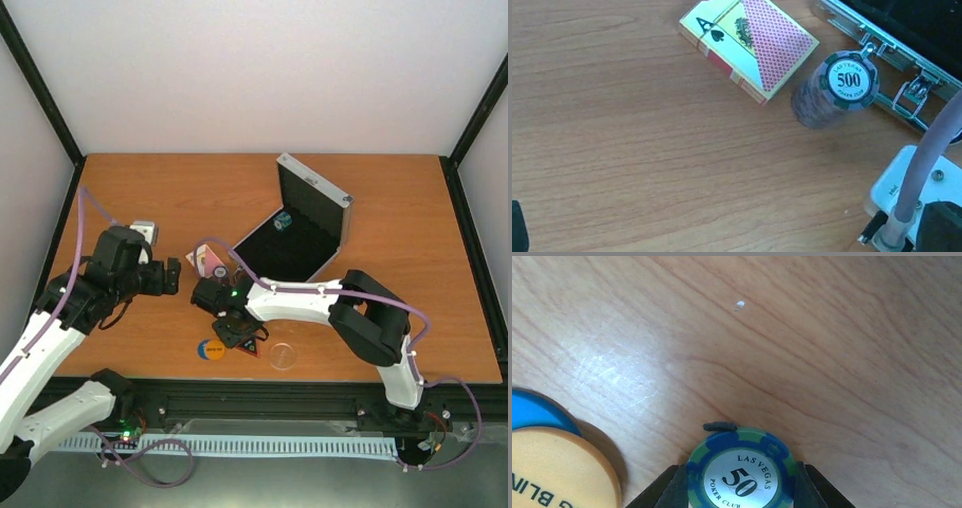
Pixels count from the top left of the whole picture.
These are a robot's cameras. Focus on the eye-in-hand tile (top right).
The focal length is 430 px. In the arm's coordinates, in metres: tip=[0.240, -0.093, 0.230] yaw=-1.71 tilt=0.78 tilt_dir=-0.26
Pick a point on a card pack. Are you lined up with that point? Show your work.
Card pack: pixel (748, 36)
Where the gripper would land if it went straight down: (687, 226)
Error right in the picture ≈ 0.043 m
Error up in the picture ≈ 0.137 m
Picture right, in the arm's axes = (cos(yaw), sin(yaw)) = (cos(-1.71), sin(-1.71)) = (-0.139, -0.990)
Picture up, in the arm's axes = (-sin(yaw), cos(yaw)) = (0.990, -0.139)
Move = error right × picture right + error up × picture up = 0.043 × (-0.139, -0.990) + 0.137 × (0.990, -0.139) = (0.130, -0.062) m
Target = tip + move = (0.240, -0.093) + (0.130, -0.062) = (0.370, -0.155) m
Length of the move = √(0.130² + (-0.062)²) = 0.144 m
Lined up (within 0.02 m)? 0.144 ≥ 0.02, so no
